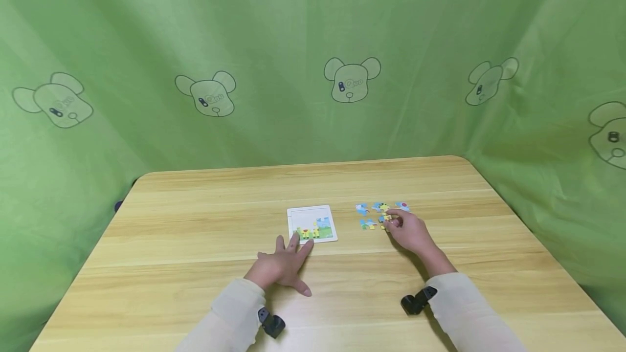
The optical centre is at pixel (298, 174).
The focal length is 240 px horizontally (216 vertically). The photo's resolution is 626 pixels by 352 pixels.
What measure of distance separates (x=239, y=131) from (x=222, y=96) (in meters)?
0.110

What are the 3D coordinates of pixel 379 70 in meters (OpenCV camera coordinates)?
(0.178, -0.254, 0.518)

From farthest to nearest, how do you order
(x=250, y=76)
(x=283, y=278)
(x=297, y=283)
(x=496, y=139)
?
(x=496, y=139) > (x=250, y=76) > (x=297, y=283) > (x=283, y=278)

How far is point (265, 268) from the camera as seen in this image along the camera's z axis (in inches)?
15.11

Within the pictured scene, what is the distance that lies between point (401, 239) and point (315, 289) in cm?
20.3

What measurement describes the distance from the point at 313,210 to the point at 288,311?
9.94 inches

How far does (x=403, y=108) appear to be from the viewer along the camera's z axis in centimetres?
60.9

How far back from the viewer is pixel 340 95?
55.9 cm

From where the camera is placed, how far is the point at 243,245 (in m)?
0.539

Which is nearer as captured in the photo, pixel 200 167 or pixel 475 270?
pixel 475 270

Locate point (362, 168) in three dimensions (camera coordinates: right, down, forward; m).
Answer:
(0.189, -0.019, 0.702)

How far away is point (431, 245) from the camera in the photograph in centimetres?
44.5

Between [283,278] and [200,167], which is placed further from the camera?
[200,167]

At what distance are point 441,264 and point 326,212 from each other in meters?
0.266

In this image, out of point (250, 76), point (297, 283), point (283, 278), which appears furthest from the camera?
point (250, 76)

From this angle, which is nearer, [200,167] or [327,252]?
[327,252]

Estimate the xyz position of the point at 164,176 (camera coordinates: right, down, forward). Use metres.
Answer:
(-0.404, 0.005, 0.712)

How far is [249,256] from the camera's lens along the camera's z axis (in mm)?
520

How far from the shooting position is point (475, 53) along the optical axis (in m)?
0.504

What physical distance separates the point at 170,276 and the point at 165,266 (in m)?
0.032

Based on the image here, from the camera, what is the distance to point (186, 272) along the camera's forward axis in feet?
1.640

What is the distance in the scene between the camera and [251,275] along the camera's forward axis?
38.3 cm

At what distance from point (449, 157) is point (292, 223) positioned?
532mm
